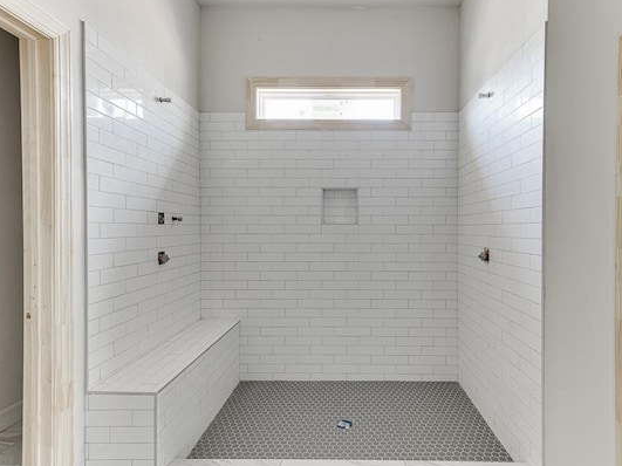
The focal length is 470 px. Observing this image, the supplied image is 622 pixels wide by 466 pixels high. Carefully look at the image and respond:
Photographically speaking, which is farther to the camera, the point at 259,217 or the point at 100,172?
the point at 259,217

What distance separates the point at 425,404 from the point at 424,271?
0.93 m

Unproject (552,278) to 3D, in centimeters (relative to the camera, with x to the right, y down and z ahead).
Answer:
(103, 19, 196)

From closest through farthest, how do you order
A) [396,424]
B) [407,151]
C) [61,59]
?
[61,59] < [396,424] < [407,151]

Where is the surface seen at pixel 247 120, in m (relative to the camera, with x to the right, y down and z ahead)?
(-0.46, -0.82, 3.43)

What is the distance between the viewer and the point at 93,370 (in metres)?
2.12

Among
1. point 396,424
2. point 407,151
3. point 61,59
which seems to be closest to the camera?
point 61,59

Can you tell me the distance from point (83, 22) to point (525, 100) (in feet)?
6.49

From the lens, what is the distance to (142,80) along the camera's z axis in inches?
102

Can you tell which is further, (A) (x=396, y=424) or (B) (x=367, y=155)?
(B) (x=367, y=155)

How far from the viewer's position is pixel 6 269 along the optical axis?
278cm

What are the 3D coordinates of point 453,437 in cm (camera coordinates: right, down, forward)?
(76, 109, 247)

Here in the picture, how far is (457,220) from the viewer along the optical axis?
3.35m

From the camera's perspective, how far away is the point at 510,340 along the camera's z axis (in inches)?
90.6

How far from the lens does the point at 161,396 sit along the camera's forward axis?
2097mm

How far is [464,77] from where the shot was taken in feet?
10.5

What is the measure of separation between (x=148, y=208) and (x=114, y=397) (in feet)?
3.42

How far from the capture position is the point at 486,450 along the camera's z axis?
232cm

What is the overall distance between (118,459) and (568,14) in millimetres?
2724

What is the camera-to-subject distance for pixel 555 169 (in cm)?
202

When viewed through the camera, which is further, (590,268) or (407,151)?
(407,151)

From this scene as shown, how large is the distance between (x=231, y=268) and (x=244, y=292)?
197 millimetres

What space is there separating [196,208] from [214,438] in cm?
158
